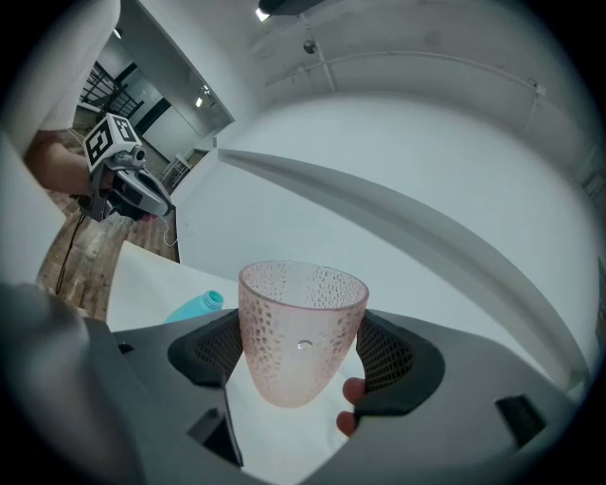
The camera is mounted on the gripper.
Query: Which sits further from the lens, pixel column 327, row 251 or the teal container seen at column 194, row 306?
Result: pixel column 327, row 251
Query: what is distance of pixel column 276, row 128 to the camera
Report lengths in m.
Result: 1.443 m
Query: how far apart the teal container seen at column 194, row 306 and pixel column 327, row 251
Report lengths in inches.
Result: 24.9 in
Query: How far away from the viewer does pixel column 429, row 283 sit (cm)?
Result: 46.1 cm
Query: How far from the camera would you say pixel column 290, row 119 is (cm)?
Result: 141.6 cm
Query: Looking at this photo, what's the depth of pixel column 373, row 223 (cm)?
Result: 68.0 cm
